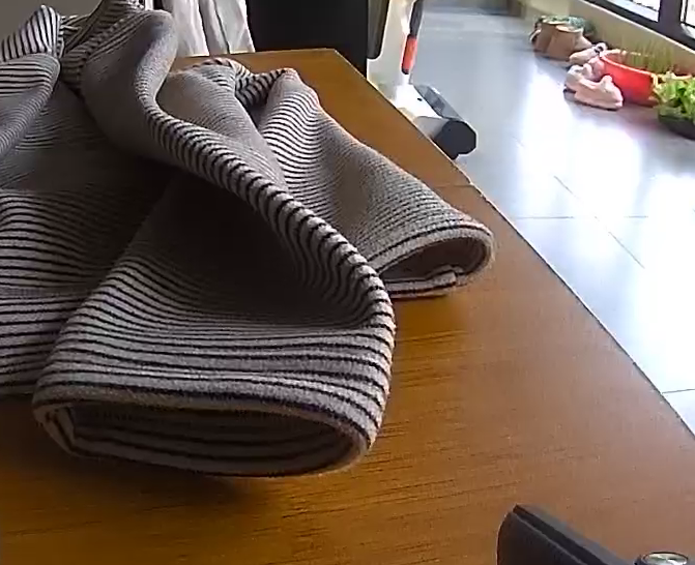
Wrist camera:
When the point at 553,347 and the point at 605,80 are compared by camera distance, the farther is the point at 605,80.
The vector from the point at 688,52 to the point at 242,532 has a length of 281 cm.
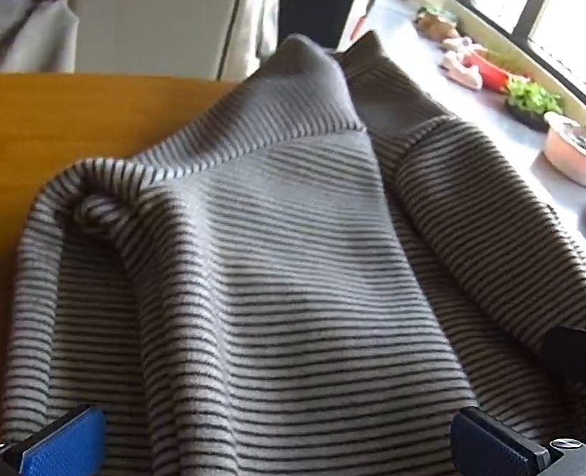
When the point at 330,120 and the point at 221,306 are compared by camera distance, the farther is the point at 330,120.
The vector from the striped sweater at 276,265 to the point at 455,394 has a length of 8 cm.
